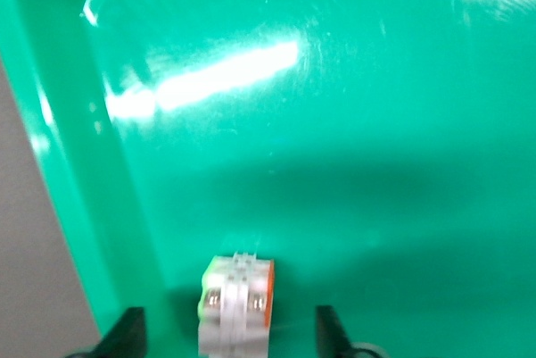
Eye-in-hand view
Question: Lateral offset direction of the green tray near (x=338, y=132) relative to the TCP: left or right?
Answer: Right

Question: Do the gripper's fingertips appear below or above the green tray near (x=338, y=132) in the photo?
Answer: Below

